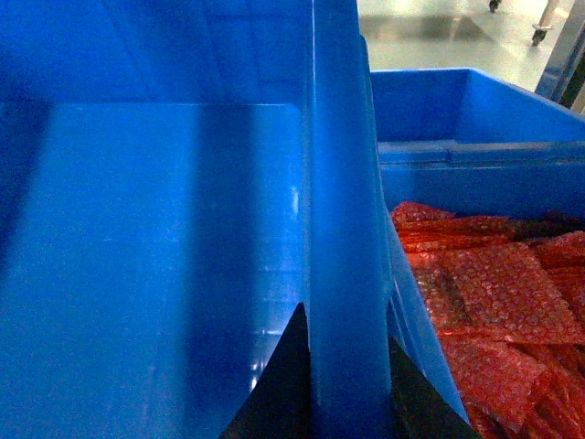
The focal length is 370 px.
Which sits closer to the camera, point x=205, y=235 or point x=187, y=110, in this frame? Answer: point x=205, y=235
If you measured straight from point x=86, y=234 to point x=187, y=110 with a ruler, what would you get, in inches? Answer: 4.8
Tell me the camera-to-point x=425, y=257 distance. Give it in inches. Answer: 15.5
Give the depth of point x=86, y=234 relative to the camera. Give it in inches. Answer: 10.0
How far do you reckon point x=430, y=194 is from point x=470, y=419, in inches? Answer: 9.4
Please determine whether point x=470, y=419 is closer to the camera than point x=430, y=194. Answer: yes
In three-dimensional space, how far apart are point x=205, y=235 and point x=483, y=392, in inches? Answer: 9.5
